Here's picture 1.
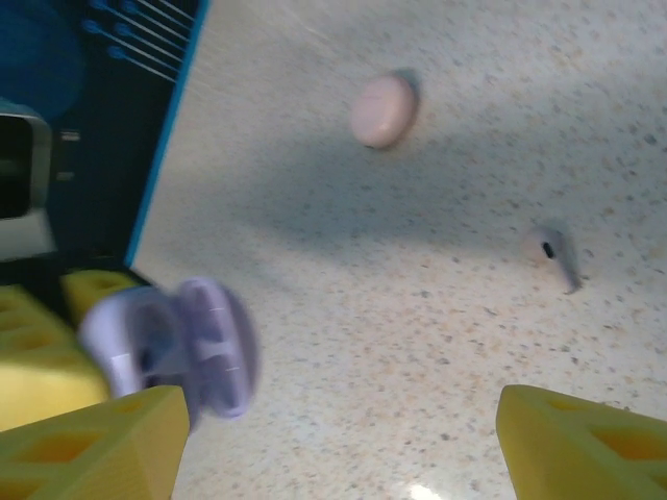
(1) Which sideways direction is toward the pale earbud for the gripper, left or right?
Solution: Right
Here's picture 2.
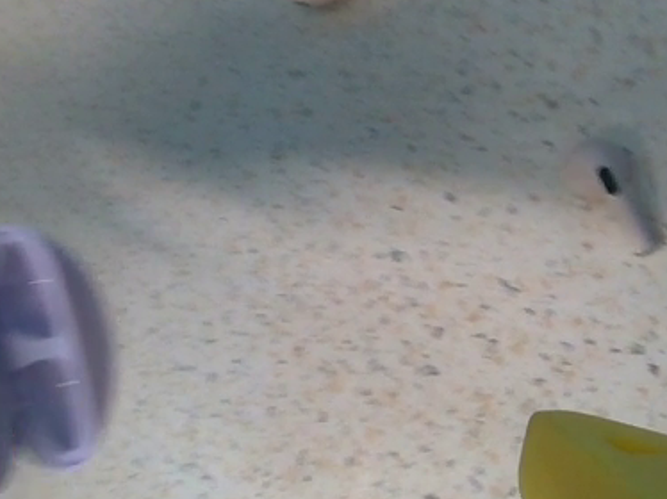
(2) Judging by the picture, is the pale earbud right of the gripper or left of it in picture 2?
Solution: Right
